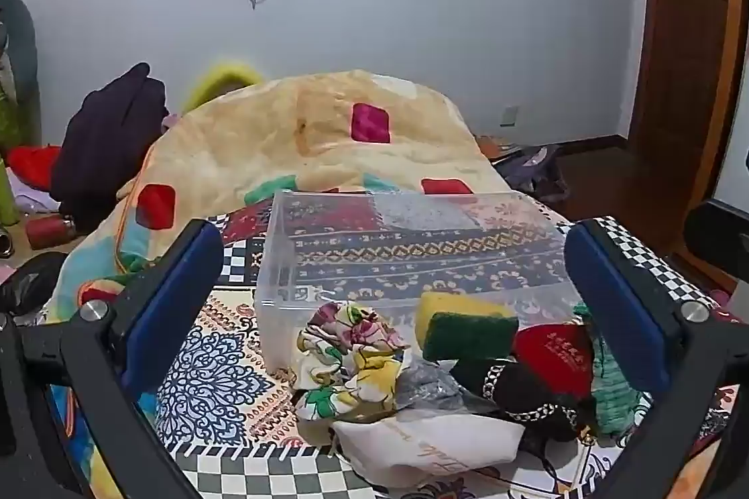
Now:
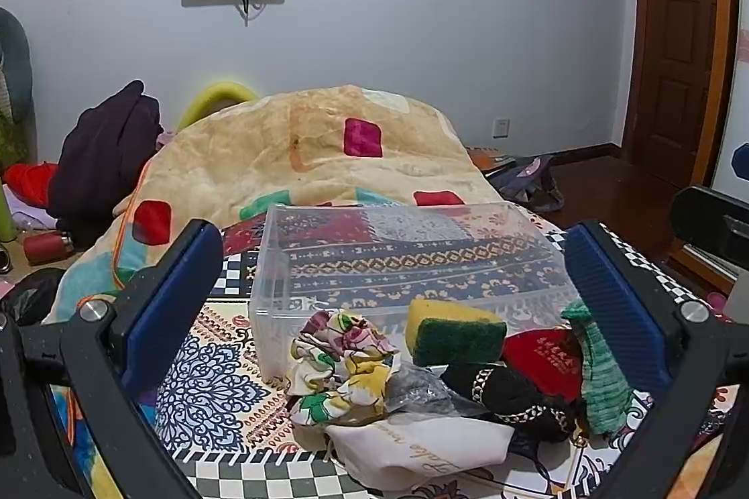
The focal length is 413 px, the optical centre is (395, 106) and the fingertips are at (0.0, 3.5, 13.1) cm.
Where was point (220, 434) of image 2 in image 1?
[222, 427]
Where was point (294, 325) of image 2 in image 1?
[300, 316]
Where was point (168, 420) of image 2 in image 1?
[169, 412]
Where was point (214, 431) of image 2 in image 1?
[217, 424]
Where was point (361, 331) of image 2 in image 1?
[370, 325]
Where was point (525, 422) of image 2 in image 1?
[536, 421]
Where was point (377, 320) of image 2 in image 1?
[385, 312]
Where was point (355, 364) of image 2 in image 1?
[364, 359]
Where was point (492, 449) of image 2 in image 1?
[502, 448]
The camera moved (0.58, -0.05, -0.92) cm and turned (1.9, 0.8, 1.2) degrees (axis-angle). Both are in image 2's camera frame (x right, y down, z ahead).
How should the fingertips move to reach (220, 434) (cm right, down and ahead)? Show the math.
Match in image 1: (222, 427)
Lens distortion: too large to triangulate
Depth ≈ 19.1 cm
Right of the camera ≈ -11.7 cm
Down from the camera ≈ 21.9 cm
Offset = (right, down, depth) − fingertips = (-11.7, 21.9, 19.1) − (0.0, 3.5, 13.1) = (-11.7, 18.4, 6.0) cm
If I closed now, would that point be between the fingertips? no
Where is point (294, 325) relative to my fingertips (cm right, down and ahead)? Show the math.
Match in image 1: (300, 316)
Lens distortion: too large to triangulate
Depth ≈ 24.0 cm
Right of the camera ≈ -6.7 cm
Down from the camera ≈ 14.6 cm
Offset = (right, down, depth) − fingertips = (-6.7, 14.6, 24.0) − (0.0, 3.5, 13.1) = (-6.7, 11.1, 10.9) cm
If I closed now, would that point be between the fingertips? no
